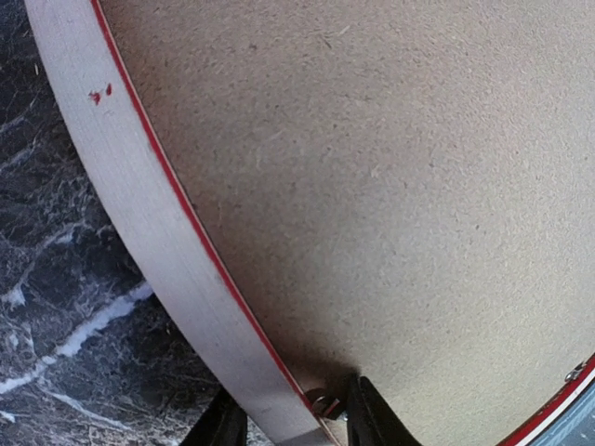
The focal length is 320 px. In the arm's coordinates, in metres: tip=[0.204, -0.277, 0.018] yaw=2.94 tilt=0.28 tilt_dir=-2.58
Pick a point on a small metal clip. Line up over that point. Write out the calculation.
Small metal clip: pixel (325, 404)
Spot straight below the gripper: (297, 393)
Gap right in the image ≈ 0.010 m
Gap up in the image ≈ -0.007 m
Image right, in the arm's axes = (cos(yaw), sin(yaw)) = (cos(2.94), sin(2.94)) = (-0.980, 0.200)
Image up, in the arm's axes = (-sin(yaw), cos(yaw)) = (-0.200, -0.980)
Move = gap right × image right + gap up × image up = 0.010 × (-0.980, 0.200) + (-0.007) × (-0.200, -0.980) = (-0.008, 0.009) m
Goal = tip + move = (0.204, -0.277) + (-0.008, 0.009) = (0.196, -0.268) m
Distance to move = √((-0.008)² + 0.009²) = 0.012 m
Lined up already (within 0.02 m)? 0.012 < 0.02, so yes
